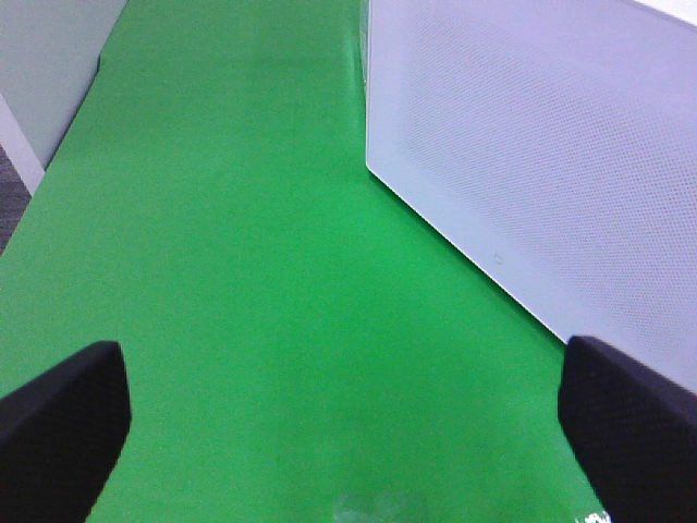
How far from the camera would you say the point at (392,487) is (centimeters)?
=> 35.1cm
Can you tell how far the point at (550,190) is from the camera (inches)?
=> 14.0in
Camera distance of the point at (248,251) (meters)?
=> 0.495m
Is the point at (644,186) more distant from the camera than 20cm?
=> Yes
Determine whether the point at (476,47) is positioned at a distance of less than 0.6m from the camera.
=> Yes
